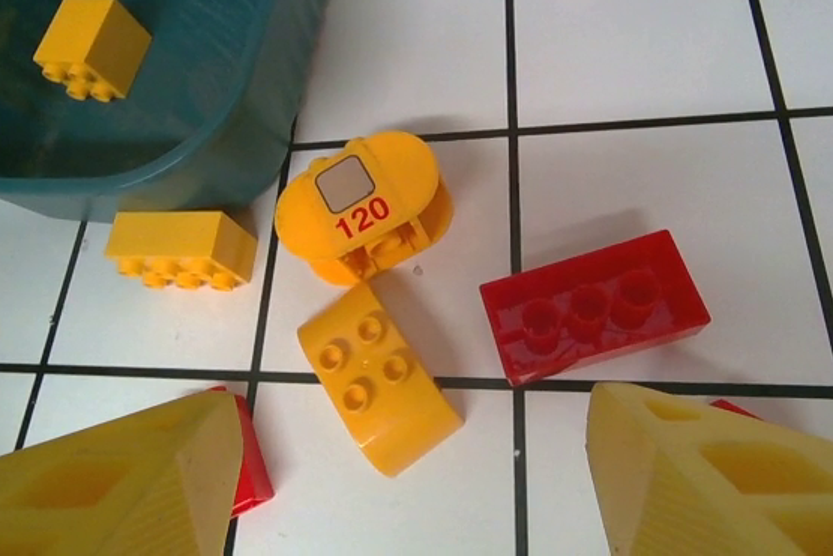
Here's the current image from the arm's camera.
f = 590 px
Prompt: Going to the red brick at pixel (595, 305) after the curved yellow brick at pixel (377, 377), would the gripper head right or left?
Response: right

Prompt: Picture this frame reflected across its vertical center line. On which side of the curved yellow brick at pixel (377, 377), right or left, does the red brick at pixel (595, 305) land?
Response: left

